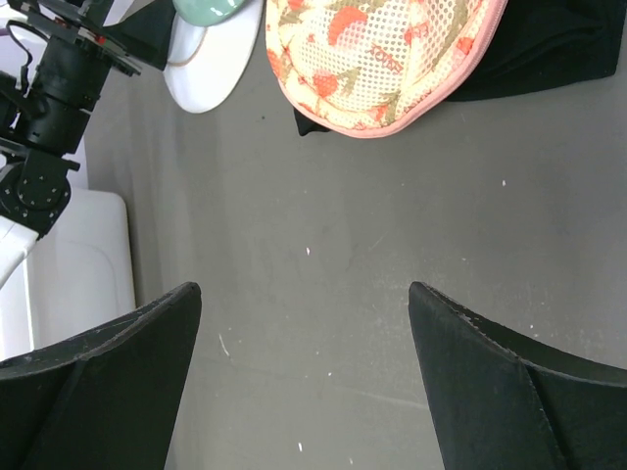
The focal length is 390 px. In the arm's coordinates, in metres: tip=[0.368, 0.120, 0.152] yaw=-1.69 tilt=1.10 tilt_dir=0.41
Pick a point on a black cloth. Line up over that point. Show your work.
Black cloth: pixel (558, 50)
Spot straight below the gripper: (455, 270)
Error right in the picture ~ 0.062 m
Error up in the picture ~ 0.115 m
Picture right, in the arm's axes = (cos(yaw), sin(yaw)) = (cos(-1.69), sin(-1.69)) = (-0.119, -0.993)
Picture up, in the arm's axes = (-sin(yaw), cos(yaw)) = (0.993, -0.119)
Move = error right * picture right + error up * picture up = 0.062 * (-0.119, -0.993) + 0.115 * (0.993, -0.119) = (0.107, -0.075) m
New position = tip + move = (0.368, 0.120) + (0.107, -0.075) = (0.475, 0.045) m
Length of the move = sqrt(0.107**2 + (-0.075)**2) = 0.131 m
Lined up before the move (within 0.02 m)? 0.131 >= 0.02, so no
